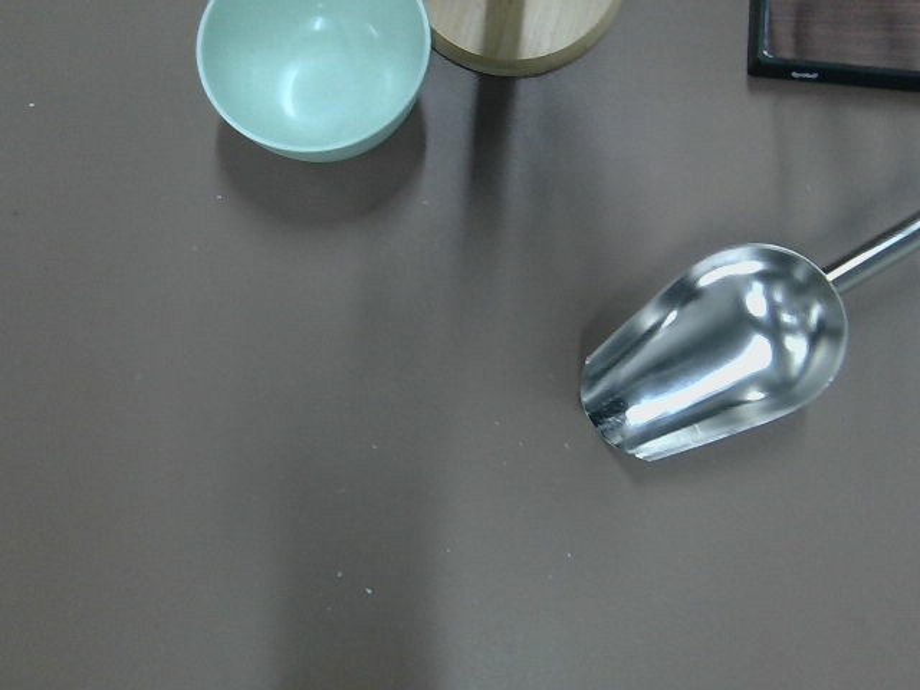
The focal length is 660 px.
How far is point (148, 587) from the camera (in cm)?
38.8
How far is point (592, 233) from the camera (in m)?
0.42
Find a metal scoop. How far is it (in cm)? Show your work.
Position in the image: (739, 344)
Endpoints: (729, 249), (788, 413)
Apparent span = √((788 - 729)² + (413 - 249)²) = 174 px
Real span ≈ 9.7 cm
Distance from the camera = focal length · real span / apparent span = 660 · 9.7 / 174 = 36.8 cm
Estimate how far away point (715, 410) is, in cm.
37.6
